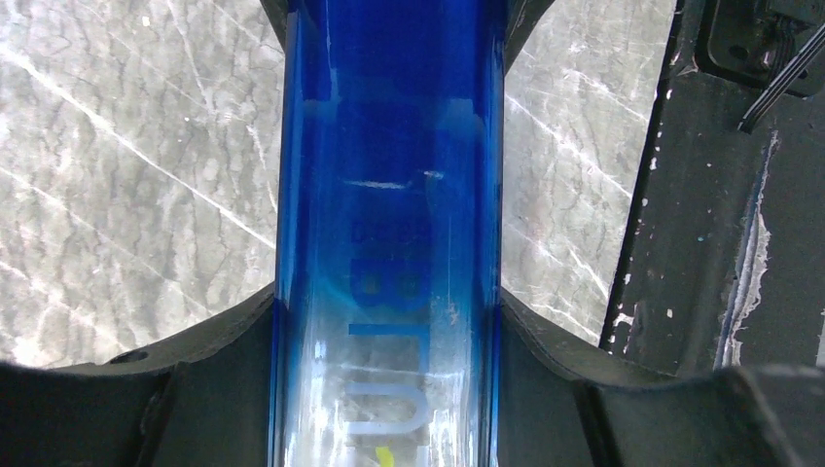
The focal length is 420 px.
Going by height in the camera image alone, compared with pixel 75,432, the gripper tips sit higher.
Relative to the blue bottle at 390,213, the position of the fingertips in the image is lower.
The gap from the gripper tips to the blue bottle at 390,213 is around 4.7 centimeters.
